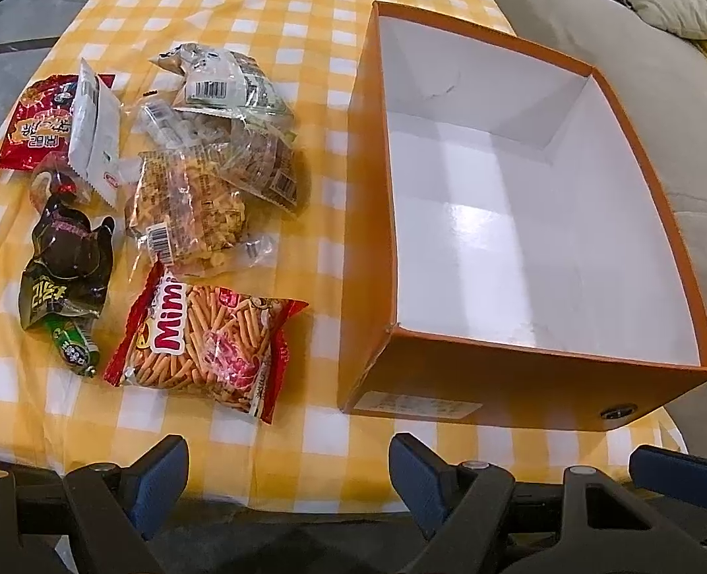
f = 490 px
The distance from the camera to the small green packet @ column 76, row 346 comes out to 254 millimetres.
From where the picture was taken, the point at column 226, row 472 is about 261 millimetres away.
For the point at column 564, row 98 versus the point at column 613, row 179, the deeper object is the point at column 564, row 98.
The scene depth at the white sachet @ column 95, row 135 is 321 millimetres.
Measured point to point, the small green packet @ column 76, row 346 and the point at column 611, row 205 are 404 millimetres apart.
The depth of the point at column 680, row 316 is 270 millimetres.
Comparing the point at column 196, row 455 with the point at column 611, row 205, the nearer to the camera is the point at column 196, row 455.
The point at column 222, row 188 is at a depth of 327 millimetres.
